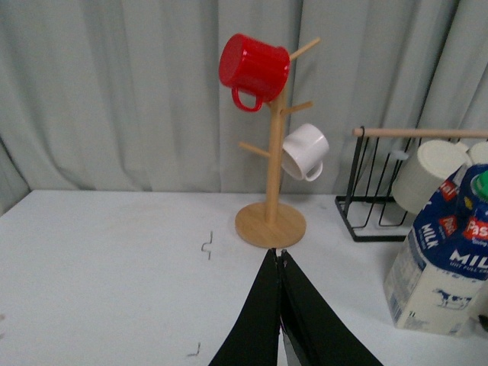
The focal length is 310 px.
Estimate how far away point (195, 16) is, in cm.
45.3
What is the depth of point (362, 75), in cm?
50.4
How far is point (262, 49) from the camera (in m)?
0.37
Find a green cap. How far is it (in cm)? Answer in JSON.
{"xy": [480, 184], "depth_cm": 27.9}
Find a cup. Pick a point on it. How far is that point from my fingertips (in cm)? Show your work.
Where the fingertips would meet: at (270, 251), depth ~ 10.2 cm
Cup: at (253, 66), depth ~ 36.8 cm
Ahead = object depth - fingertip depth = 36.8 - 10.2 = 26.6 cm
Right of the fingertips ~ 0.3 cm
Down from the fingertips ~ -16.8 cm
Distance = sqrt(ahead**2 + right**2 + down**2) = sqrt(26.6**2 + 0.3**2 + (-16.8)**2) = 31.5 cm
